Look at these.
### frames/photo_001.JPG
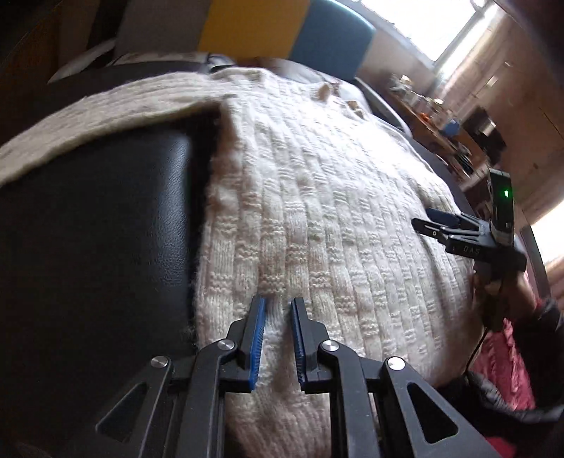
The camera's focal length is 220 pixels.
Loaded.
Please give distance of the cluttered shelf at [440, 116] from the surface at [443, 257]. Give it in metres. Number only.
1.609
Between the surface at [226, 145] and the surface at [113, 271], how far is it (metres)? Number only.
0.125
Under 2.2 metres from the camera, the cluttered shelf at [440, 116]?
Yes
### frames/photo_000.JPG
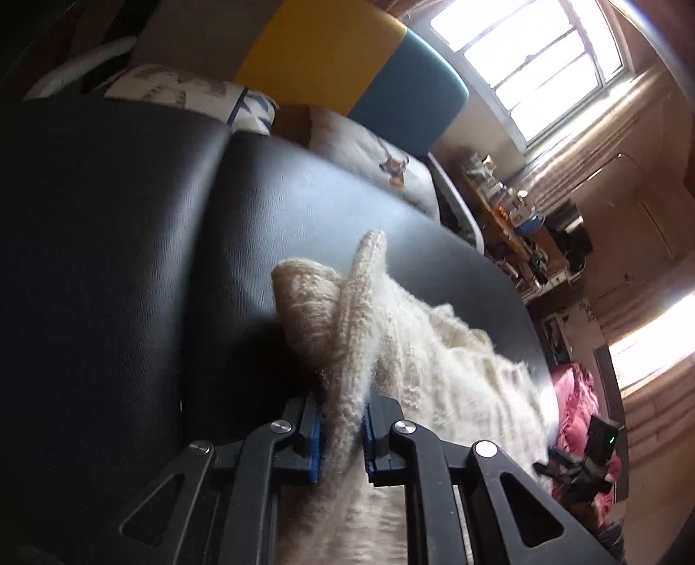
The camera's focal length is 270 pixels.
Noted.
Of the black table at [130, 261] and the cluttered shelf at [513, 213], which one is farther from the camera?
cluttered shelf
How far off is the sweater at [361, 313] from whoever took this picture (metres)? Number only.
0.120
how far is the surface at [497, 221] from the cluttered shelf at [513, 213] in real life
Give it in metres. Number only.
0.388
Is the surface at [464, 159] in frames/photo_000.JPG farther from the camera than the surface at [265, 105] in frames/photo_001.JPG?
Yes
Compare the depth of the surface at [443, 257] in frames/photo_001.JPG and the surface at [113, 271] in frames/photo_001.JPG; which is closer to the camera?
surface at [113, 271] in frames/photo_001.JPG
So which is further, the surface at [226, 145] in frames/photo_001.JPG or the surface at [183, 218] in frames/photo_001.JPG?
surface at [226, 145] in frames/photo_001.JPG
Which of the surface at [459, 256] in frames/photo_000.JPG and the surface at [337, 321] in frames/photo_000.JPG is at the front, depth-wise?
surface at [337, 321] in frames/photo_000.JPG
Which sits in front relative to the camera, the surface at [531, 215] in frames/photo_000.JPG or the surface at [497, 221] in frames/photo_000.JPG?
surface at [497, 221] in frames/photo_000.JPG
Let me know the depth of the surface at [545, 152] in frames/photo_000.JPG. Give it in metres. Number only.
1.121
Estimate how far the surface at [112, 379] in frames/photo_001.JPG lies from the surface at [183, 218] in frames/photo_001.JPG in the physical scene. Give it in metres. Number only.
0.113
